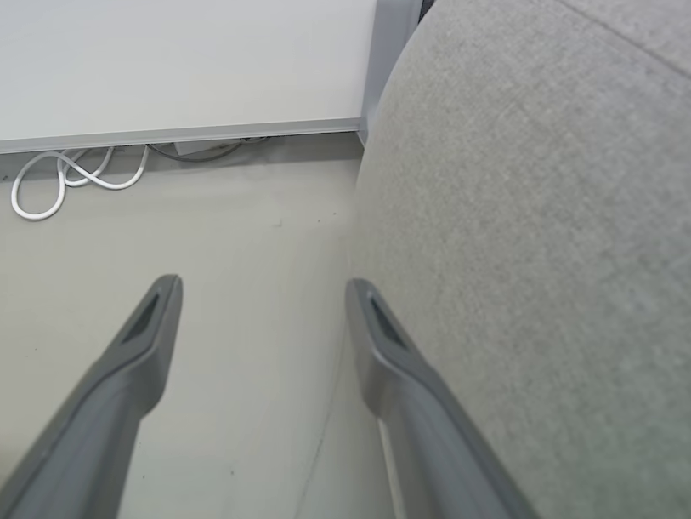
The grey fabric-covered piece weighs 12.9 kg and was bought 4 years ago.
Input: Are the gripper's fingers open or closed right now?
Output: The gripper's fingers are open.
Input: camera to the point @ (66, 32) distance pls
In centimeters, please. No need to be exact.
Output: about 43 cm
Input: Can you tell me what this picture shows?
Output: A gripper's two grey fingers reach over a pale floor, with a grey fabric-covered piece on the right and a white panel with cords beneath it at the top.
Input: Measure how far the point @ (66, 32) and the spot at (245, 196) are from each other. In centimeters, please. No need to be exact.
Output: about 29 cm
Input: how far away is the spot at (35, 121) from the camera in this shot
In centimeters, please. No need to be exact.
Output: about 49 cm
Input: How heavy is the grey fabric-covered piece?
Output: The grey fabric-covered piece weighs 12.9 kg.
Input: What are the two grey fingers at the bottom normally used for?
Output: Gripping and picking things up
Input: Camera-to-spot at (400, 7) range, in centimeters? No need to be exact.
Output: about 51 cm
